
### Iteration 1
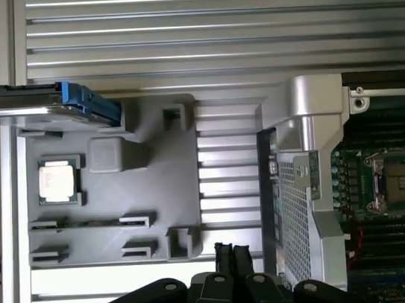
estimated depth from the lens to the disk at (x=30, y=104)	8.9in
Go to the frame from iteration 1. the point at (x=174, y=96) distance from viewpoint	14.9in

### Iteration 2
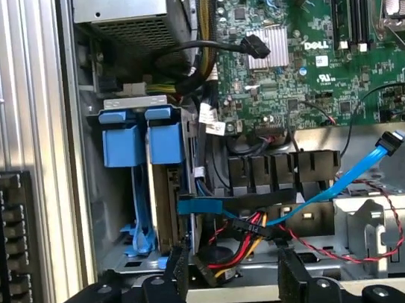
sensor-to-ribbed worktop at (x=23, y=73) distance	14.7in
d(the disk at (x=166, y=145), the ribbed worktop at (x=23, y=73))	11.1in
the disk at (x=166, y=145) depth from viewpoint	8.0in

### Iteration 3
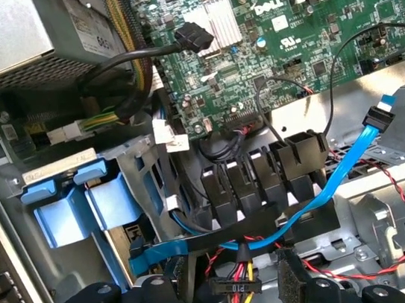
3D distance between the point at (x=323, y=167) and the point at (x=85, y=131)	7.2in
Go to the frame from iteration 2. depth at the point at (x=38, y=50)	14.6in

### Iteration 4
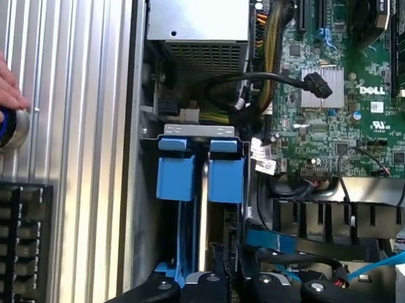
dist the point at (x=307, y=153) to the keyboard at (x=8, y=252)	13.4in
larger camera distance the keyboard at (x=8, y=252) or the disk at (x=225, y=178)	the keyboard

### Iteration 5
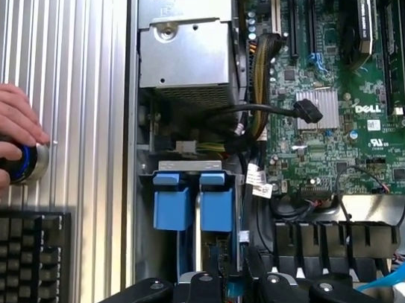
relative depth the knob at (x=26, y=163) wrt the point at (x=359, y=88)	2.0in
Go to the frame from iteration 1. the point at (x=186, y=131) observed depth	14.8in
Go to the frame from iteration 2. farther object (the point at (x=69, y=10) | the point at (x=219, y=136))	the point at (x=219, y=136)
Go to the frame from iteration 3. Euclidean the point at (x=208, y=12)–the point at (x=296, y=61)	3.7in
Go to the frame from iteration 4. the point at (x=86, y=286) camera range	13.8in
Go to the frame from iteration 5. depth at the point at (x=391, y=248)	9.3in
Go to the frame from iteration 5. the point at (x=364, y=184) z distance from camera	12.3in
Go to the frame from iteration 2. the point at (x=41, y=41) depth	14.5in
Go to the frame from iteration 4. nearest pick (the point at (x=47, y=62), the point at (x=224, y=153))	the point at (x=224, y=153)
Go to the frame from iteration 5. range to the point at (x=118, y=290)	14.6in
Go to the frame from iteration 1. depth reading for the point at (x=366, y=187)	14.1in
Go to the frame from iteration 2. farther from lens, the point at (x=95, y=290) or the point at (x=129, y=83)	the point at (x=129, y=83)
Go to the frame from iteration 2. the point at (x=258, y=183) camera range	10.4in
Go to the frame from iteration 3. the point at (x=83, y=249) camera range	8.6in
